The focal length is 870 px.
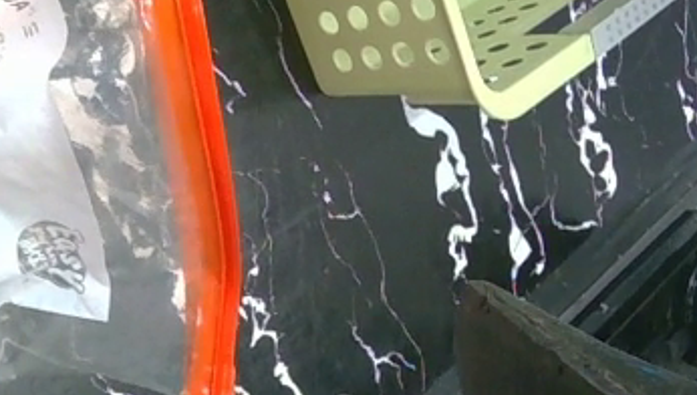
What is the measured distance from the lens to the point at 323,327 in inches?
13.78

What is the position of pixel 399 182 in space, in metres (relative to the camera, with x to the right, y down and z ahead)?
(0.020, -0.006, 0.376)

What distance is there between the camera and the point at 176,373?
23.2 cm

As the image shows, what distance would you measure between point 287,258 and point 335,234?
26mm

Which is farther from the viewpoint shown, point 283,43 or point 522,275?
point 522,275

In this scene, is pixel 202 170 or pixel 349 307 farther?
pixel 349 307

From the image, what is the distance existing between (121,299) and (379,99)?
0.17 m

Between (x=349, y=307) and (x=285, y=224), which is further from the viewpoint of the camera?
(x=349, y=307)

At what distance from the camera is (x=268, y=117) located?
0.33 m

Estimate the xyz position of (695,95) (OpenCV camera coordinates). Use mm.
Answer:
(198, -59, 541)

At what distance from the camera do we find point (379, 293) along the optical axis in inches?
14.60

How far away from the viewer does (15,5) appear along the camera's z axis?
0.597 feet

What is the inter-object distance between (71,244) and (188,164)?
48 mm

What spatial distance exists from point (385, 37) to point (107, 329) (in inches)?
5.34

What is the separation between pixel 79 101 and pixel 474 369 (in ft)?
0.35

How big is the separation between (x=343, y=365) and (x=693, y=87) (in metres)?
0.30

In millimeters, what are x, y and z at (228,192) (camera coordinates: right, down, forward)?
(-28, -1, 201)

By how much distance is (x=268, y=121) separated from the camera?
328 millimetres

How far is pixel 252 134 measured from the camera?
324mm

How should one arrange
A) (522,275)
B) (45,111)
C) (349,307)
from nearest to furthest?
(45,111) < (349,307) < (522,275)

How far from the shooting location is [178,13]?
0.18 metres

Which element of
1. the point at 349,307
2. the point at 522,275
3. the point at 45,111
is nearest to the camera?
the point at 45,111

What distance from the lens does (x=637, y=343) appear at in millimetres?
495
